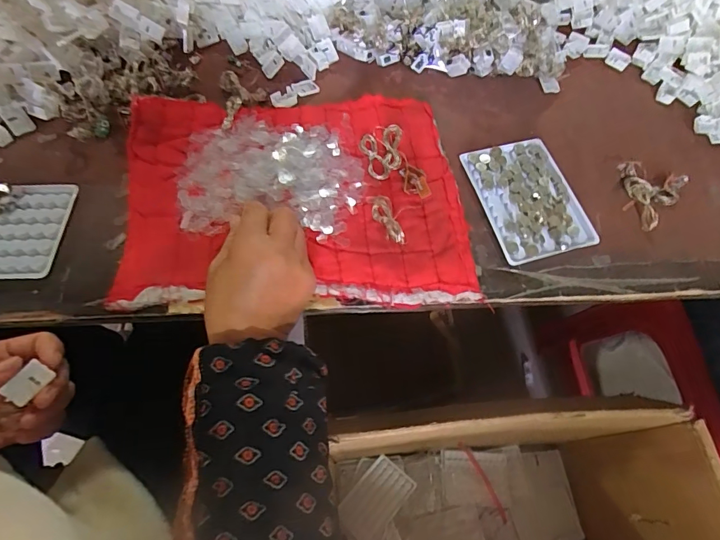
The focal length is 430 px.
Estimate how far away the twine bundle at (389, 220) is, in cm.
39.9
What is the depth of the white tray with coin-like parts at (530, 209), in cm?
43.1
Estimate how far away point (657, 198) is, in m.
0.43
